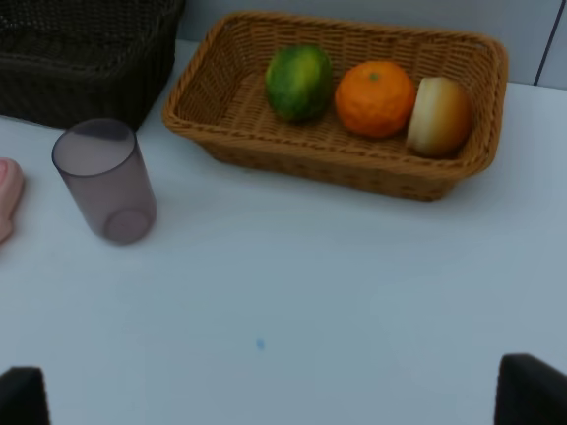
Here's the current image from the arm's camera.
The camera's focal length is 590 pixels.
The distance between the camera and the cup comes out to 17 inches.
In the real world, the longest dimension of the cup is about 4 inches.
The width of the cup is 2 inches.
